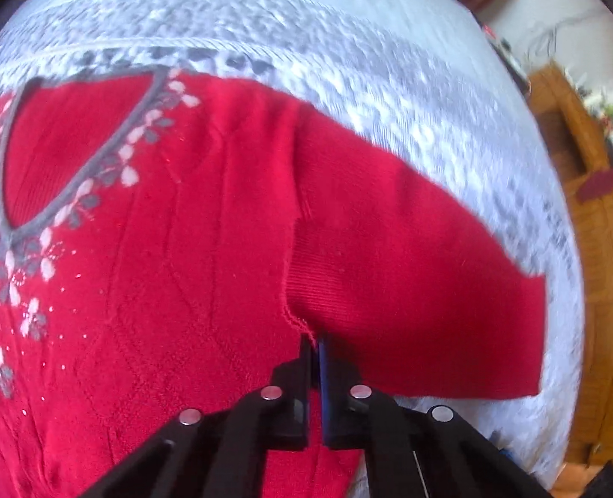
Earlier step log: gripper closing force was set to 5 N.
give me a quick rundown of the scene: A red sweater with a grey-trimmed, leaf-patterned neckline is spread on a grey and white patterned surface, with one sleeve out to the right. Black gripper fingers come in from the bottom and sit at the sleeve near the body. Some wooden furniture shows along the right edge.
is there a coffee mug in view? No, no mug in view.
Which sits in front relative to the camera, the red sweater @ (194, 247) or the surface at (450, 418)? surface at (450, 418)
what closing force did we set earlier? 5 N
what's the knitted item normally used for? It's worn on the upper body to keep warm.
Depth of the surface at (122, 304) from the viewer in centimetres? Round it. Digits only. 10
